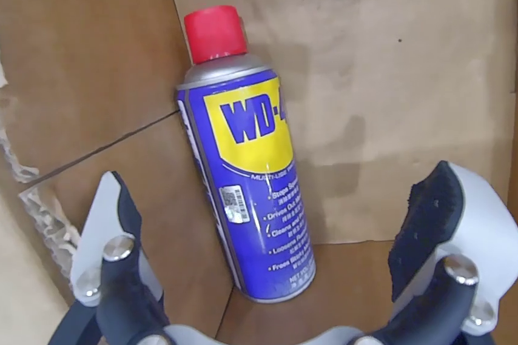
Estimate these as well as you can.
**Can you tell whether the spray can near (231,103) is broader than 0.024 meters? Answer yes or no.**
yes

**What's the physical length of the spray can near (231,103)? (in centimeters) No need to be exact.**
Roughly 19 centimeters at its longest.

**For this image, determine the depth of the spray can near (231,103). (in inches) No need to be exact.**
The spray can near (231,103) sits about 6 inches away.

